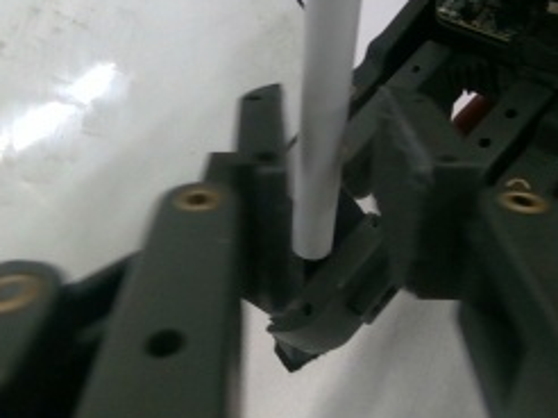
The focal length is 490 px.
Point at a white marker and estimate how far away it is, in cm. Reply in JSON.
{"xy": [325, 96], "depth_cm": 10.5}
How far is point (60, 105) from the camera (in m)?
0.189
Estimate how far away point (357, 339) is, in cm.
22.0
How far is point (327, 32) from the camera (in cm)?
9.9
